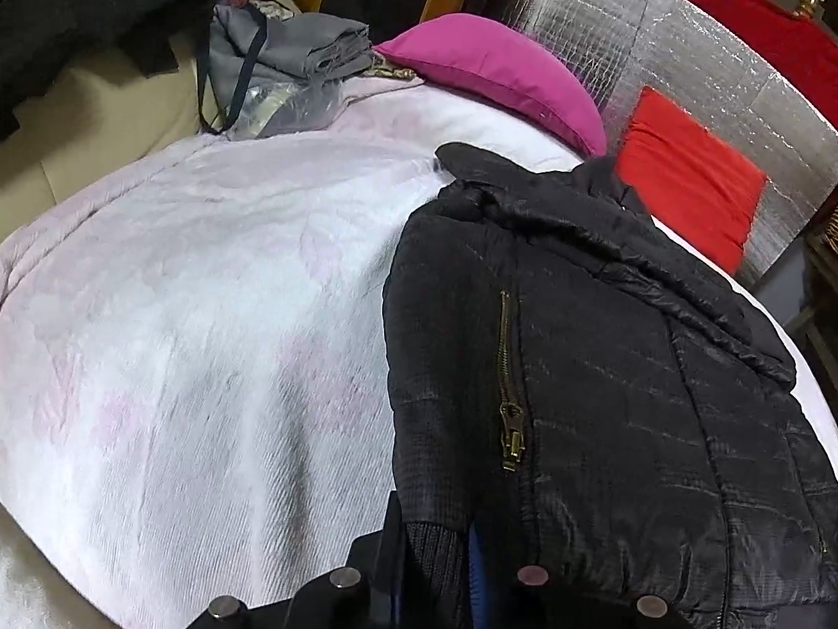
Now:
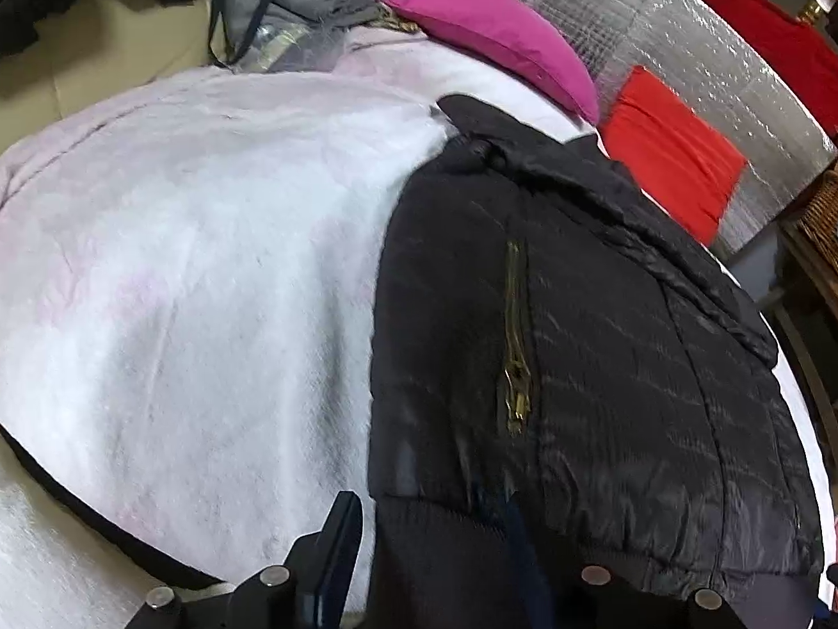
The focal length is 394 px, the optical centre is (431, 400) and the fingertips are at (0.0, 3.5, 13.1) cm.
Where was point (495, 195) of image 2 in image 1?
[488, 244]
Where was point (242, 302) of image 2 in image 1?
[213, 430]
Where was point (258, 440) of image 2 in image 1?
[231, 573]
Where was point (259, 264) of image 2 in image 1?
[228, 386]
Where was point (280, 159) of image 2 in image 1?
[255, 253]
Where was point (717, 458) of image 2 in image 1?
[719, 496]
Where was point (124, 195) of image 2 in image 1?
[106, 304]
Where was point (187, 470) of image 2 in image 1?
[174, 590]
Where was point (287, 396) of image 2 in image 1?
[254, 530]
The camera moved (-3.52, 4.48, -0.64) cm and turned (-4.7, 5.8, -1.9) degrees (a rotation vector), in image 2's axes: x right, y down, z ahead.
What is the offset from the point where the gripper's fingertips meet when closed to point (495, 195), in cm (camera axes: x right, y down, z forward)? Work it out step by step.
In image 1: (488, 244)
Lens distortion: too large to triangulate
Estimated depth ≈ 26.0 cm
Right of the camera ≈ 4.7 cm
Down from the camera ≈ -15.1 cm
From the fingertips = (right, down, depth) − fingertips = (4.7, -15.1, 26.0) − (0.0, 3.5, 13.1) = (4.7, -18.6, 12.9) cm
Would the fingertips close on that exact spot? no
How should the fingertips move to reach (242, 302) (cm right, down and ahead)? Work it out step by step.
In image 1: (213, 430)
Lens distortion: too large to triangulate
Estimated depth ≈ 16.8 cm
Right of the camera ≈ -9.0 cm
Down from the camera ≈ -4.7 cm
From the fingertips = (right, down, depth) − fingertips = (-9.0, -4.7, 16.8) − (0.0, 3.5, 13.1) = (-9.0, -8.2, 3.7) cm
Would the fingertips close on that exact spot? no
